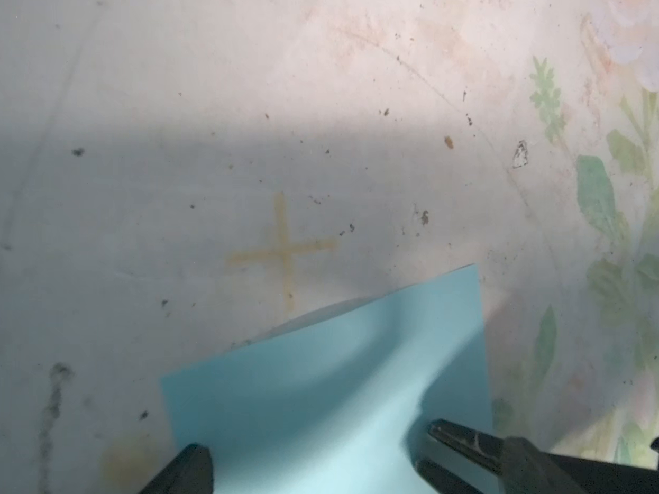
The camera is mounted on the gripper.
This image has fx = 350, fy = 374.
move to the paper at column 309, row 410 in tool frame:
0.5in to the left, 0.0in up, 0.4in forward.
